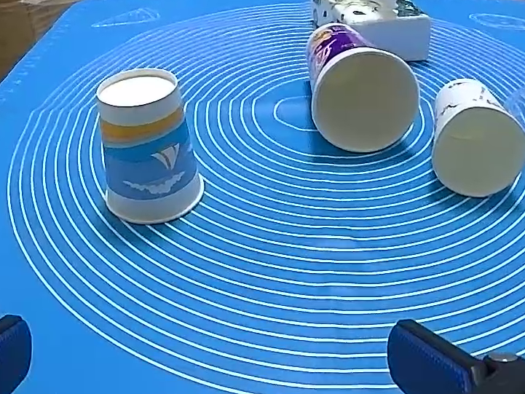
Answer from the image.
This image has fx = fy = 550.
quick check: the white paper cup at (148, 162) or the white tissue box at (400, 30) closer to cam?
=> The white paper cup is closest.
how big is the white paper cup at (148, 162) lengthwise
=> Roughly 0.101 m at its longest.
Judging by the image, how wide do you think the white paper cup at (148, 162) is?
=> The white paper cup at (148, 162): about 0.056 m.
